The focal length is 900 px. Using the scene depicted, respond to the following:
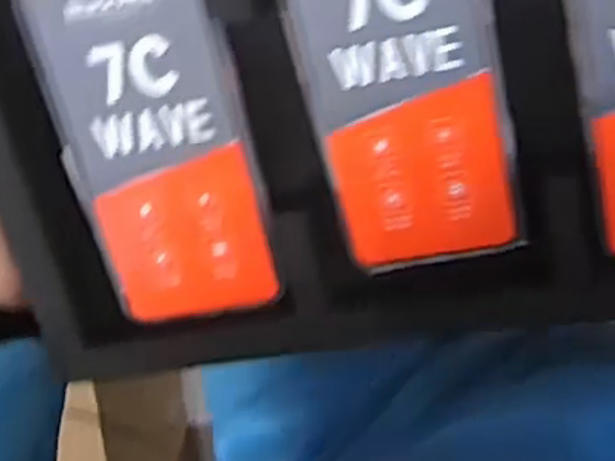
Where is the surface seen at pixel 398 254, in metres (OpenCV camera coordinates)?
(0.040, 0.011, 0.398)

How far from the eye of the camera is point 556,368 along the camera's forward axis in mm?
420

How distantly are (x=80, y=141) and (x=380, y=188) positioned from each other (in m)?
0.131

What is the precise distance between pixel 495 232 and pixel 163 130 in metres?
0.149

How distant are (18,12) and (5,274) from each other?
12.2 centimetres

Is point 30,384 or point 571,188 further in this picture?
point 30,384

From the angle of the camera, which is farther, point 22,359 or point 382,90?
point 22,359

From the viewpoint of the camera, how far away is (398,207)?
387 mm

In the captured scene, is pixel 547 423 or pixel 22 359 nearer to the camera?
pixel 547 423

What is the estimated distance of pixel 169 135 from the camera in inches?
15.17

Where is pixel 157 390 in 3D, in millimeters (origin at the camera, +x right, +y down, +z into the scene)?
(-164, 175, 1002)

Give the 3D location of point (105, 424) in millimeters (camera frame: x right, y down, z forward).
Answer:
(-213, 205, 972)

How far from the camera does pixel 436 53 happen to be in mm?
354

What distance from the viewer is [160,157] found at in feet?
1.282

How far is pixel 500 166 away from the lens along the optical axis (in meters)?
0.373

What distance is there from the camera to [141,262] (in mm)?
414

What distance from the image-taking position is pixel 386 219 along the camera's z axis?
39.1cm

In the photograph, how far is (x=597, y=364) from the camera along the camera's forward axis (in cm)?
41.7

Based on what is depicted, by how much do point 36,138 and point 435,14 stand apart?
0.586 feet

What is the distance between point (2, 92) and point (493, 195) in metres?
0.211

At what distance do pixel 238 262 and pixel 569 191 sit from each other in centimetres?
14.9
